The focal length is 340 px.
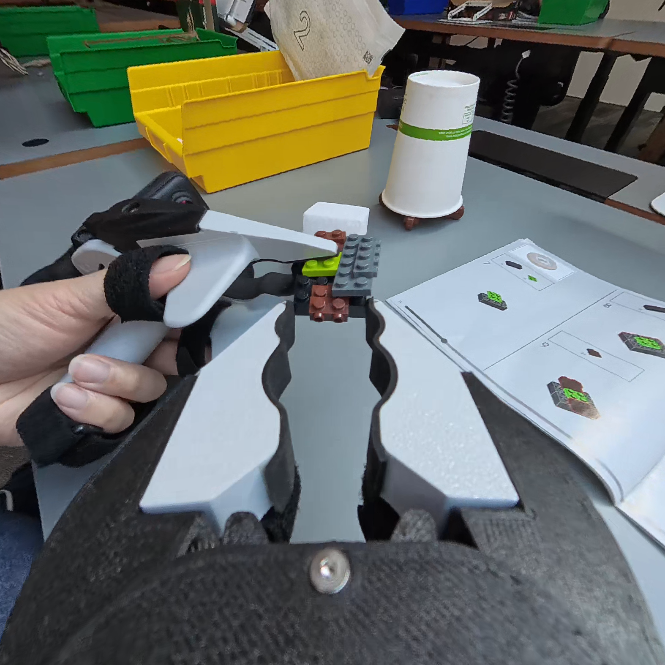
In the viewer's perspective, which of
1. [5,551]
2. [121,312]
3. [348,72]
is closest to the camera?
[121,312]

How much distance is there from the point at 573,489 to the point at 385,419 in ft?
0.125

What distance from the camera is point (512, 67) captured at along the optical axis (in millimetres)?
1487

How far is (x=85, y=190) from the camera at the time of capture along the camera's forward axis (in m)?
0.438

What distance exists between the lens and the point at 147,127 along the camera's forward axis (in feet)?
1.507

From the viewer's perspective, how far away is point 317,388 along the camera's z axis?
9.08 inches

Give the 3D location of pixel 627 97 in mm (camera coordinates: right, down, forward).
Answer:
(2929, -2335, 3349)

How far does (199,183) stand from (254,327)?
15.87 inches

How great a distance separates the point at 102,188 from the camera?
44.4cm

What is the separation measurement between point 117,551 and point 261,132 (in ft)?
1.503

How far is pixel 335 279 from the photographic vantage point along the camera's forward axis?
0.482ft

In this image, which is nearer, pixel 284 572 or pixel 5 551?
pixel 284 572

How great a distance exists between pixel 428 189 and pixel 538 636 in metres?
0.351

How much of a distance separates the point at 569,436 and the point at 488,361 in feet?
0.220

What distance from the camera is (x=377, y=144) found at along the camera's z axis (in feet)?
1.792

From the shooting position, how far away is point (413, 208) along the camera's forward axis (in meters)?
0.350

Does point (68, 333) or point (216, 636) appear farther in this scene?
point (68, 333)

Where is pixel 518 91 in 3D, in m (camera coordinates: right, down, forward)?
(0.851, -1.109, 1.551)

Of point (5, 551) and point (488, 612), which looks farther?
point (5, 551)

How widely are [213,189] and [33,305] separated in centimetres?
33.3

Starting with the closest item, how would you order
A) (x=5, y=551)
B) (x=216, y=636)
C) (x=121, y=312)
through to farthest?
(x=216, y=636)
(x=121, y=312)
(x=5, y=551)

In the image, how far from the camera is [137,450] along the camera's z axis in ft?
0.241

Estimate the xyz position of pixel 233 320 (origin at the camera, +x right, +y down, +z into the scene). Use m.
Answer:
(-0.053, -0.007, 0.185)
